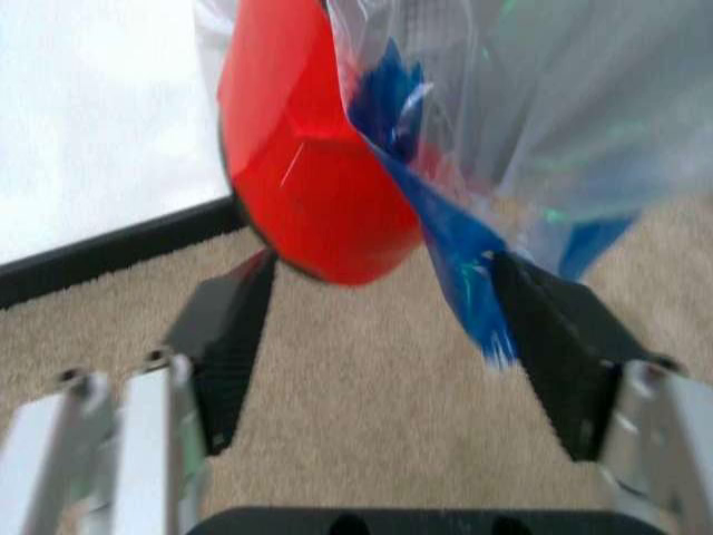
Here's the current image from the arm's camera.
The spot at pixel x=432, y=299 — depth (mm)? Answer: The estimated depth of the spot at pixel x=432, y=299 from the camera is 557 mm.
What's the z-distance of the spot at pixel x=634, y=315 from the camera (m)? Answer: The spot at pixel x=634, y=315 is at a depth of 0.598 m.
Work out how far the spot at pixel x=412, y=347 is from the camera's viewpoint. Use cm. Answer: In this image, the depth of the spot at pixel x=412, y=347 is roughly 51.3 cm.
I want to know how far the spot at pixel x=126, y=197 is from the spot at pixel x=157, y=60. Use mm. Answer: Straight-line distance, the spot at pixel x=126, y=197 to the spot at pixel x=157, y=60: 144 mm.
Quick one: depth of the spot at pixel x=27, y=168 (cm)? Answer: The depth of the spot at pixel x=27, y=168 is 37.7 cm.
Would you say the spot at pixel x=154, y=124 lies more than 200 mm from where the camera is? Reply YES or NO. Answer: YES
